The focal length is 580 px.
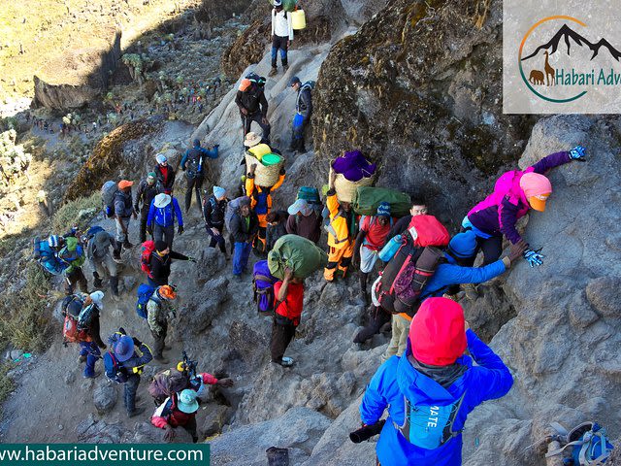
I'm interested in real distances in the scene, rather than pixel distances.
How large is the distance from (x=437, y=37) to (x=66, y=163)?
23.1 m

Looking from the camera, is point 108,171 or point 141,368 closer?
point 141,368

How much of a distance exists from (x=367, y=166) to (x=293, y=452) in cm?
474

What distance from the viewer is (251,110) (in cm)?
1318

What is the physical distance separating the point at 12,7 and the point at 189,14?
14.3 m

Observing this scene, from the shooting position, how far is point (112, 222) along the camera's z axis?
629 inches

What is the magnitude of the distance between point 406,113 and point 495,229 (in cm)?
342

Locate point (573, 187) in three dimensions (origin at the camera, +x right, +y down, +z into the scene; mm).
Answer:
(3095, -530, 6827)

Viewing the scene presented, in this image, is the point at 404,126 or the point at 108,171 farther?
the point at 108,171

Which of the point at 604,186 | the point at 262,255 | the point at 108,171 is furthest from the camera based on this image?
the point at 108,171

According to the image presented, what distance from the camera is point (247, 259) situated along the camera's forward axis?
12143 mm

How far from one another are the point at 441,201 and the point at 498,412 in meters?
4.06

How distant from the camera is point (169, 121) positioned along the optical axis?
753 inches

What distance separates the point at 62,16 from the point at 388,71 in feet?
122

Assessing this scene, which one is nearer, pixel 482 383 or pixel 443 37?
pixel 482 383

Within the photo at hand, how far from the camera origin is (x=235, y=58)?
19942 millimetres

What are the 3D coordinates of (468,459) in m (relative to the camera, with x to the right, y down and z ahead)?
(1.42, 2.04, 5.24)

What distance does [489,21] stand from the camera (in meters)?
8.58

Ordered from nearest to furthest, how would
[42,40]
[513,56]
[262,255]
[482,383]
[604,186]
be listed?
[482,383]
[604,186]
[513,56]
[262,255]
[42,40]

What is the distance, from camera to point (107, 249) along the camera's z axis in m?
12.6

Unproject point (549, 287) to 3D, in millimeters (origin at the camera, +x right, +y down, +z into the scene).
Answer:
(2582, 592, 6275)

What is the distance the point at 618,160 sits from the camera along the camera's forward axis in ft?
22.7

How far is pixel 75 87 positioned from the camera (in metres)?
31.5
